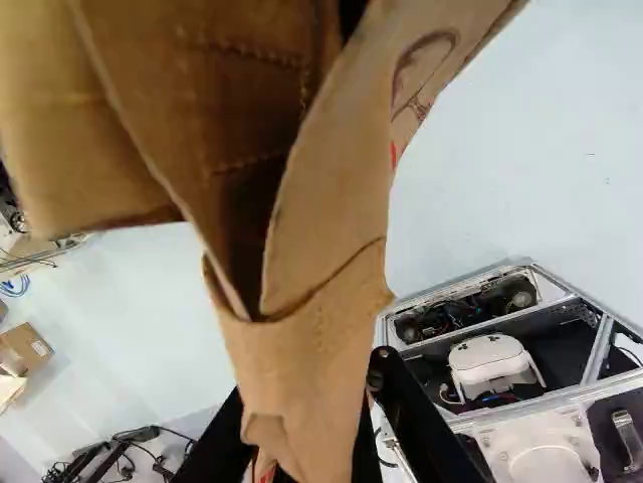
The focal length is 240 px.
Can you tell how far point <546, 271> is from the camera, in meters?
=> Roughly 0.857 m from the viewpoint.
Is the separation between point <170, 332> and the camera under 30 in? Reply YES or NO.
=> NO.
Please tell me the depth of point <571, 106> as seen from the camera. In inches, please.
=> Estimated at 28.2 in.
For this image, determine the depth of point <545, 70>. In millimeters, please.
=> About 701 mm.
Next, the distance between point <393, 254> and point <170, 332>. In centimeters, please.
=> Best guess: 124.1 cm.
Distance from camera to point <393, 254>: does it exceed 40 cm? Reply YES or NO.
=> YES.
